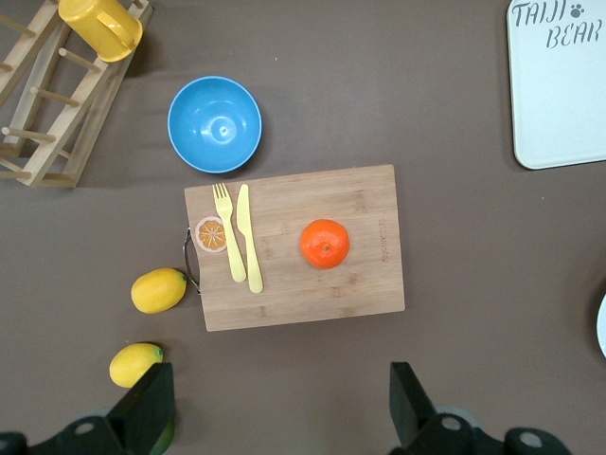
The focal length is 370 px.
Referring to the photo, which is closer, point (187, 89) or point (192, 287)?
point (187, 89)

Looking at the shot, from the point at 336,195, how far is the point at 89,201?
0.400 meters

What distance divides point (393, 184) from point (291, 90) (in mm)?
216

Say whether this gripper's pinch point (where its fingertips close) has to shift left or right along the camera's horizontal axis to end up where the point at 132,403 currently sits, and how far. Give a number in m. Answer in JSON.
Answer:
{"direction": "left", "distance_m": 0.046}

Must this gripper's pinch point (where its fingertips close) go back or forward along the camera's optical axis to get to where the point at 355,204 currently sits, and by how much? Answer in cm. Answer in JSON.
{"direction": "forward", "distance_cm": 41.4}

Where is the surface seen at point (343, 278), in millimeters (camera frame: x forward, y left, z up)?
(594, -60, -75)

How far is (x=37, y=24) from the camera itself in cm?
51.6

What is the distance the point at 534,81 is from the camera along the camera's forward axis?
569 mm

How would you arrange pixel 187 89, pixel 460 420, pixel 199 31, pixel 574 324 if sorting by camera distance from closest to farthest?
pixel 460 420 < pixel 187 89 < pixel 199 31 < pixel 574 324

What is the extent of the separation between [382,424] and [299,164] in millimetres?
470

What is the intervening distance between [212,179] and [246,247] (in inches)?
4.81

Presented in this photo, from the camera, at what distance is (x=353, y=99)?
0.572 metres

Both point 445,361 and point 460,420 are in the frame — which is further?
point 445,361

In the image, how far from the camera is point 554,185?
590 millimetres

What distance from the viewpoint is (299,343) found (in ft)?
2.040

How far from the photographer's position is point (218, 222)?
57.8 cm

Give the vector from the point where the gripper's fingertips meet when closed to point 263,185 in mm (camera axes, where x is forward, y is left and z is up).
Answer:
(409, 56, 134)

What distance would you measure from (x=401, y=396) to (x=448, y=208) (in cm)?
51.4

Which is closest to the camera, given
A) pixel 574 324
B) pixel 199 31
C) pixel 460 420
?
pixel 460 420

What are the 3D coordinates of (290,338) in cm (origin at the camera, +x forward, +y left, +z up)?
(62.1, 2.7, -18.1)

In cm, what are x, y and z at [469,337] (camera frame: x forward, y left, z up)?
(62.1, -27.8, -18.1)

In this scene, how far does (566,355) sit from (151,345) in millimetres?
702

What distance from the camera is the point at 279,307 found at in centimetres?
60.1

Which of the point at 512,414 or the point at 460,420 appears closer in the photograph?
the point at 460,420

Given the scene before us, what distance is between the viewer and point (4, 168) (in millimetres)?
579

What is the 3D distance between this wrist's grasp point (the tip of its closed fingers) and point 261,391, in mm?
519

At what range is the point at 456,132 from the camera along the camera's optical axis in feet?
1.901
